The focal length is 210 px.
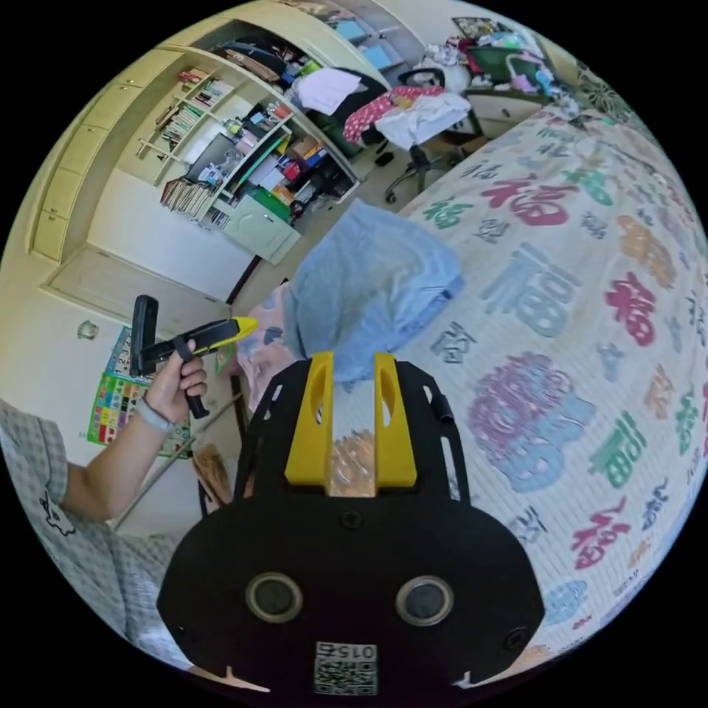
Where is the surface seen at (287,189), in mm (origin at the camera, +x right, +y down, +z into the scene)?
(-581, -1423, 1348)

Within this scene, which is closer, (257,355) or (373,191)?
(257,355)

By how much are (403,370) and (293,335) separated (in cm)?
25.9

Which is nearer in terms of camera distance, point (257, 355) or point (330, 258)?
point (330, 258)

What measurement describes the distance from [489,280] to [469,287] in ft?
0.12

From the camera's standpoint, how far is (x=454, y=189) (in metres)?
0.35

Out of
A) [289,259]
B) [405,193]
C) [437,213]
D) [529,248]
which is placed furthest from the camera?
[289,259]

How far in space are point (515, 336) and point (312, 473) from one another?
30.6cm

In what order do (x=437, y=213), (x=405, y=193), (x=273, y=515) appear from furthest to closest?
(x=405, y=193), (x=437, y=213), (x=273, y=515)

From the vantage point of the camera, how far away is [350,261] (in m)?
0.29

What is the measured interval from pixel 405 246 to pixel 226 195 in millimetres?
1639

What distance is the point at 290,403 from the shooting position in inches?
3.34

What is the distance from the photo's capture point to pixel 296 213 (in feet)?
5.22

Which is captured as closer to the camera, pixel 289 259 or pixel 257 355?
pixel 257 355

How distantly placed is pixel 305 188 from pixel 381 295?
73.68 inches

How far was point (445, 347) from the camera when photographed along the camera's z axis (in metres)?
0.30

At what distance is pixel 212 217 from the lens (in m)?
1.18

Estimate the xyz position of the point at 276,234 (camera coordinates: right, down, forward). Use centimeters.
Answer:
(-66.0, -103.0, 145.8)

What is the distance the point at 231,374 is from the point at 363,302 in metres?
1.61

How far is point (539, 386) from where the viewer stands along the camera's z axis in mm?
209

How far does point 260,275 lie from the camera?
1874 mm

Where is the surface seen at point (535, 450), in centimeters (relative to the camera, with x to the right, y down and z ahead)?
(22.6, 11.4, 19.2)

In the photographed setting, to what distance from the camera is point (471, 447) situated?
243mm
